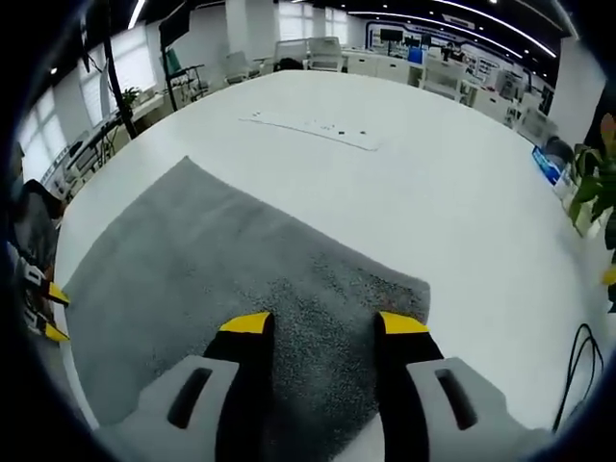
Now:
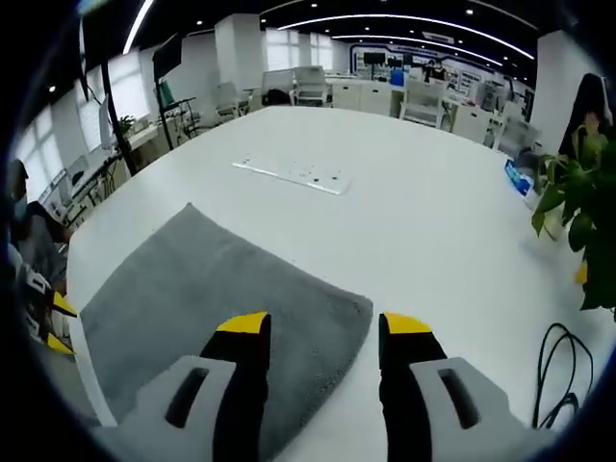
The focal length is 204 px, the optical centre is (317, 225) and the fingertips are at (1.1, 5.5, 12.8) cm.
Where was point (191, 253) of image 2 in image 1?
[182, 213]
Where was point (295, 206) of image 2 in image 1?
[317, 159]
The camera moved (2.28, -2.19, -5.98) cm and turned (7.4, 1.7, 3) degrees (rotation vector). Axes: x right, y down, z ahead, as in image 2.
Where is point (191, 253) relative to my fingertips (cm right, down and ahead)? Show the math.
Same point in image 1: (182, 213)
Lens distortion: too large to triangulate
Depth by eye ~ 26.4 cm
Right of the camera ~ -19.1 cm
Down from the camera ~ 4.2 cm
Offset = (right, down, depth) - fingertips = (-19.1, 4.2, 26.4) - (1.1, 5.5, 12.8) = (-20.2, -1.3, 13.6) cm
If I closed now, would that point be between the fingertips? no
